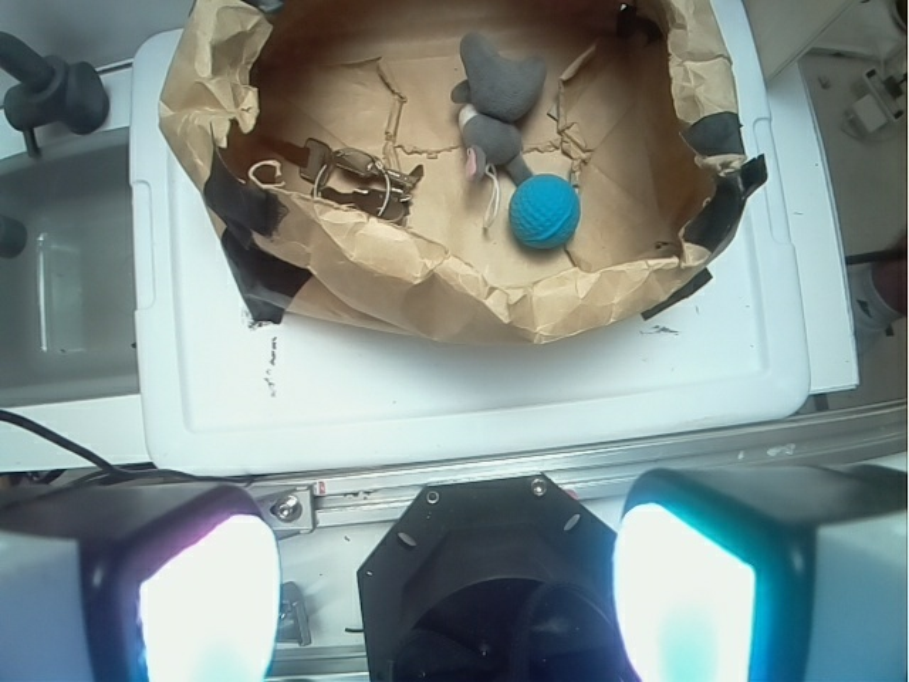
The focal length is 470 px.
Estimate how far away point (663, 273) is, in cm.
18.8
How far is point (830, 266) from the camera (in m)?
0.291
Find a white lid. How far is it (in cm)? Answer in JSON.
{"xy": [467, 384], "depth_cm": 28.8}
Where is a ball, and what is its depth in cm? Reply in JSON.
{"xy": [546, 213], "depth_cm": 25.9}
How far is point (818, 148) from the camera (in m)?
0.294
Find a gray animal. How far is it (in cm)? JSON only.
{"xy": [497, 100], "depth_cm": 25.7}
